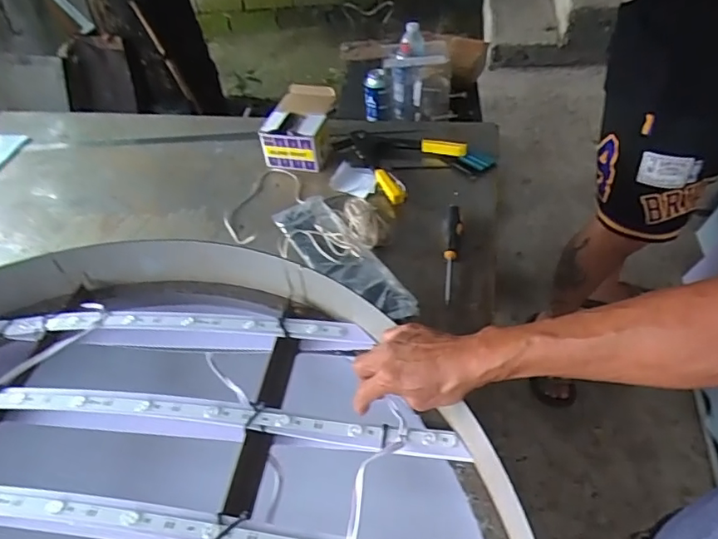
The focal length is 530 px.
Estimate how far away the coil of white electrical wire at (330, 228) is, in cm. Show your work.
Edges: (285, 240), (381, 215)
Physical size parallel to the image plane ≈ 16.6 cm
Size in the image = √((381 − 285)² + (240 − 215)²) = 99 px
Distance = focal length × physical size / size in the image = 530 × 16.6 / 99 = 88.9 cm
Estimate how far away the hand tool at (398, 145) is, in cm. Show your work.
Edges: (330, 144), (496, 160)
Physical size parallel to the image plane ≈ 32.5 cm
Size in the image = √((496 − 330)² + (160 − 144)²) = 167 px
Distance = focal length × physical size / size in the image = 530 × 32.5 / 167 = 103.1 cm
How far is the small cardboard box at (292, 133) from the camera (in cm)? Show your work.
Edges: (297, 84), (297, 171)
Physical size parallel to the image plane ≈ 17.7 cm
Size in the image = 171 − 84 = 87 px
Distance = focal length × physical size / size in the image = 530 × 17.7 / 87 = 107.8 cm
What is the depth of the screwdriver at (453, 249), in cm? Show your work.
Edges: (456, 205), (446, 305)
Physical size parallel to the image plane ≈ 15.9 cm
Size in the image = √((456 − 446)² + (305 − 205)²) = 100 px
Distance = focal length × physical size / size in the image = 530 × 15.9 / 100 = 84.3 cm
